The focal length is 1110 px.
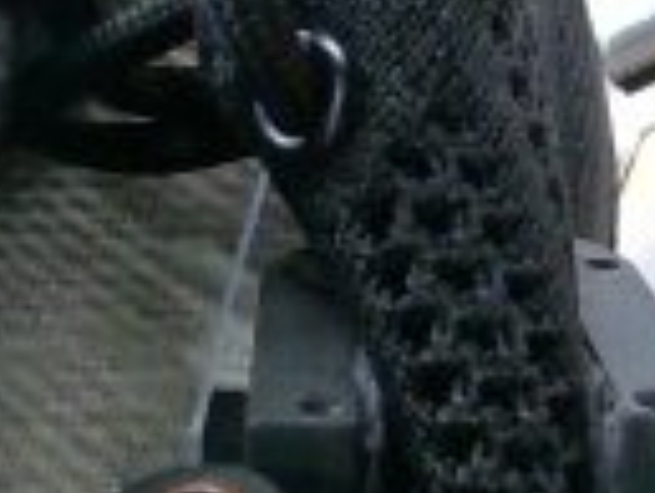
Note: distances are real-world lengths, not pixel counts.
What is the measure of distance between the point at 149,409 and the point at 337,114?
0.077 metres

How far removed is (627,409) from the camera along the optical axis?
7.9cm

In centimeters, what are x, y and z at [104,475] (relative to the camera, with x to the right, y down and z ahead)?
(-2.8, 2.9, 14.0)

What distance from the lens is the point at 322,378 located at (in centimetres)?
8.3

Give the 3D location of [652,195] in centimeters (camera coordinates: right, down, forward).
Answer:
(16.2, -2.5, 54.6)

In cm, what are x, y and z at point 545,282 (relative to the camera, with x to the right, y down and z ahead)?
(1.6, 0.3, 8.2)

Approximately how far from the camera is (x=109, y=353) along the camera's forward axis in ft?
0.489

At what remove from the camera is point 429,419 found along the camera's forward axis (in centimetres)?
7.9

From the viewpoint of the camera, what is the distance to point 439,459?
7.9 cm

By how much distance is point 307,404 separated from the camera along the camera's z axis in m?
0.080

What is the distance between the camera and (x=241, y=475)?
0.254 feet

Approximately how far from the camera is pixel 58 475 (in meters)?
0.140

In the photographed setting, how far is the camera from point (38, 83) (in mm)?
93
